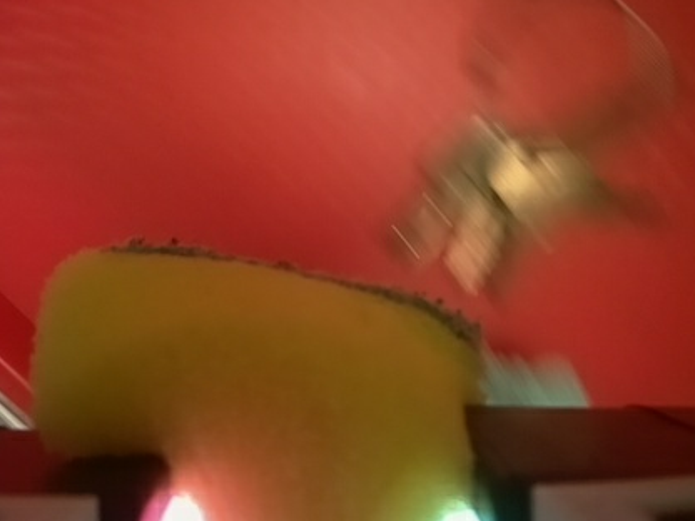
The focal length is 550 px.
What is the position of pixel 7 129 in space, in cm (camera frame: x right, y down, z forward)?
(-11.1, -4.3, 16.7)

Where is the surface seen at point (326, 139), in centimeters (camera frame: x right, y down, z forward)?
(-0.6, -3.9, 17.6)

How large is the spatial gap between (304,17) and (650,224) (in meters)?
0.133

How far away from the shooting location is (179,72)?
16.7 centimetres

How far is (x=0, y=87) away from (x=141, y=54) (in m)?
0.048

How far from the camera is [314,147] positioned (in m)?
0.176

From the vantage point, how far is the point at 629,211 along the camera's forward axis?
0.189 m

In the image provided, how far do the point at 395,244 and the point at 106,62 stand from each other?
110mm

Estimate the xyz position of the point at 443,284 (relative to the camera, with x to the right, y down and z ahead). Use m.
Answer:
(0.033, 0.008, 0.191)

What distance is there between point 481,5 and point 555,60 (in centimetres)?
2.9

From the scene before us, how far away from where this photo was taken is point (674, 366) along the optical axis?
20.5cm

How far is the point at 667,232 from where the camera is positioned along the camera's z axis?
0.192 metres

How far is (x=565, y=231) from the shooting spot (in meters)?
0.189

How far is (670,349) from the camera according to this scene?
0.204m

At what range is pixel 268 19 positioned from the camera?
165 mm

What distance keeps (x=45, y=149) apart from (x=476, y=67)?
0.461 feet

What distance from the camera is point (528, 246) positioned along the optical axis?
0.621 ft

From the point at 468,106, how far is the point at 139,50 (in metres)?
0.104
